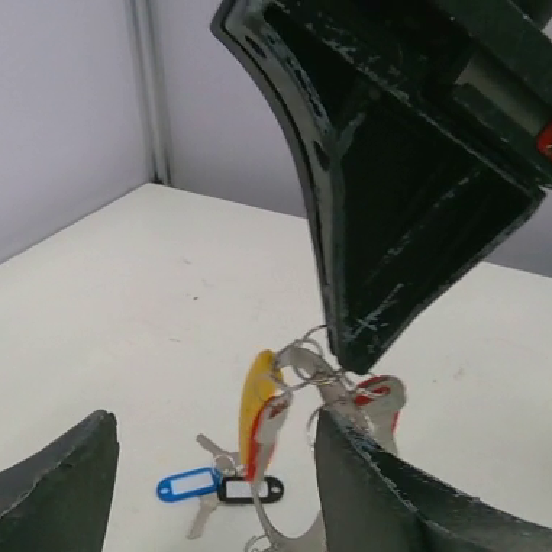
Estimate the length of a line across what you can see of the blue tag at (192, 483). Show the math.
Real size ≈ 4.7 cm
Endpoints: (157, 493), (218, 477)
Size in pixels = √((218 − 157)² + (493 − 477)²) = 63 px
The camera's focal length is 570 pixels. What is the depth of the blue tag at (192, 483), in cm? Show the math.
Depth = focal length × real size / size in pixels = 570 × 4.7 / 63 = 42.5 cm
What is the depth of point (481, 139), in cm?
15.1
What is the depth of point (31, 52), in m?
0.667
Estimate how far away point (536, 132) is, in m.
0.144
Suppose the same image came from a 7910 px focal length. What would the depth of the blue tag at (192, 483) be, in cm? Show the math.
Depth = focal length × real size / size in pixels = 7910 × 4.7 / 63 = 590.1 cm
